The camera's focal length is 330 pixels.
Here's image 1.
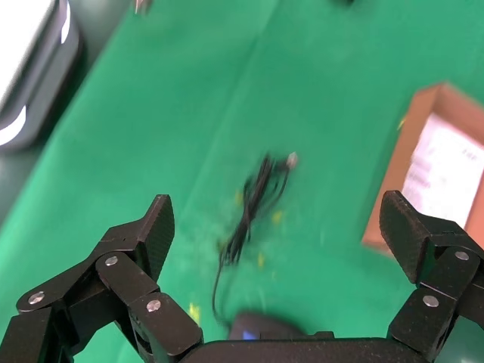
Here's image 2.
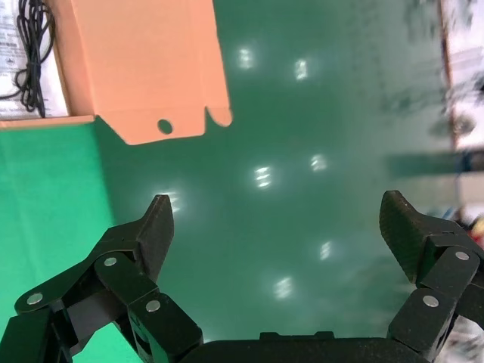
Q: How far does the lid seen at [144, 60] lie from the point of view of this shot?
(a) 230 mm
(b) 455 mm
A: (b)
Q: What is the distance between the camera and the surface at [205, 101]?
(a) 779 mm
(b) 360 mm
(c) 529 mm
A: (c)
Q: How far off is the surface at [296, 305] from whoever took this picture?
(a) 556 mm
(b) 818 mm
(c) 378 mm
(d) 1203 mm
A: (b)
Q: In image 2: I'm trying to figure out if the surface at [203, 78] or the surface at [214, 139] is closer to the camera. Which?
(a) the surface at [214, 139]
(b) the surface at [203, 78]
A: (b)
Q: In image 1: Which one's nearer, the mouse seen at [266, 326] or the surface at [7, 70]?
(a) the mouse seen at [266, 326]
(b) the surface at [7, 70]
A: (b)
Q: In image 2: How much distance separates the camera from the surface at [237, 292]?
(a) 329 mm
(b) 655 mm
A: (b)
